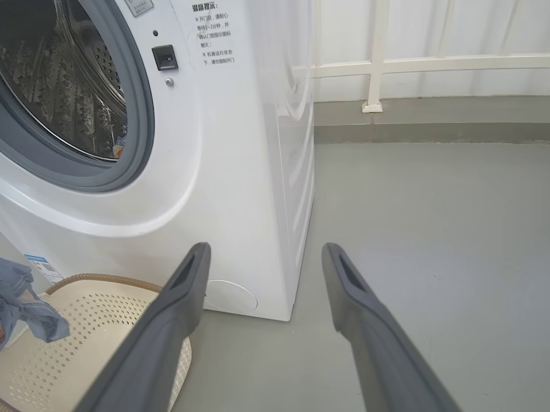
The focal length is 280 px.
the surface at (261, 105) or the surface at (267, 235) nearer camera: the surface at (261, 105)
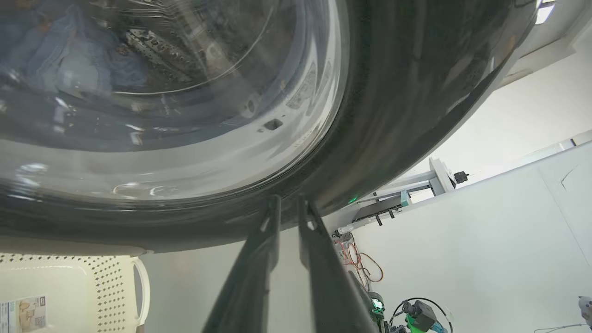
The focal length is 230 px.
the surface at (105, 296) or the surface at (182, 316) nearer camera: the surface at (105, 296)
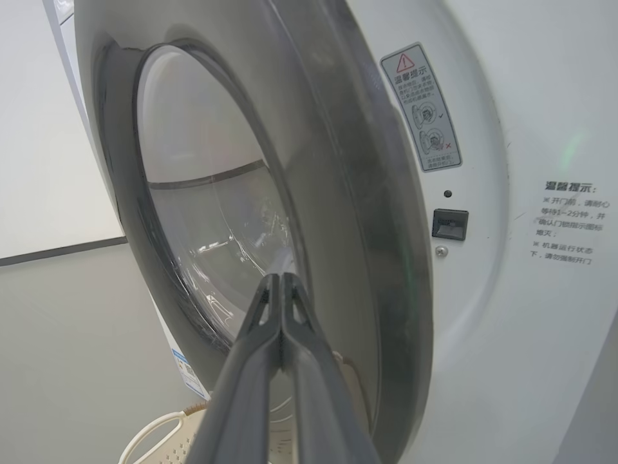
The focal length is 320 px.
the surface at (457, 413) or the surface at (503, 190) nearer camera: the surface at (503, 190)
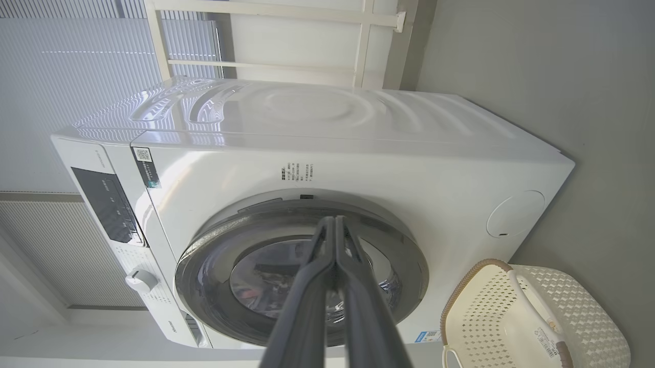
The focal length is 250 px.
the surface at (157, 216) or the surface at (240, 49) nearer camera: the surface at (157, 216)
